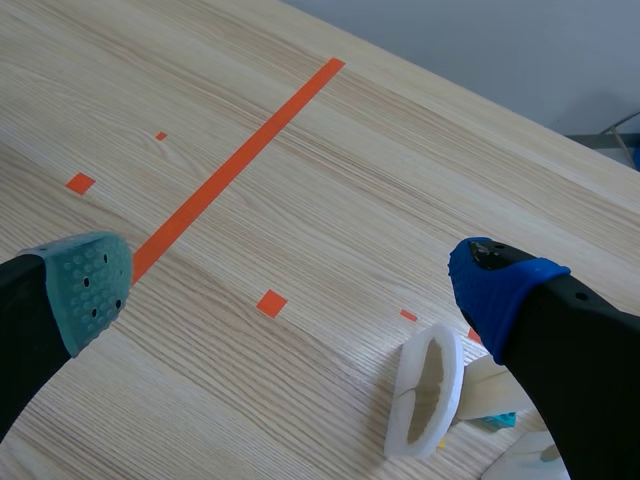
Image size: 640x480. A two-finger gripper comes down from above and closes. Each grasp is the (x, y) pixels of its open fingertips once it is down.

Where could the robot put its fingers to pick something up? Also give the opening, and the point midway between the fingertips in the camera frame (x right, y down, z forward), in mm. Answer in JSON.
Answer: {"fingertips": [[386, 393], [475, 439]], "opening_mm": 60, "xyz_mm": [65, 110, 240]}

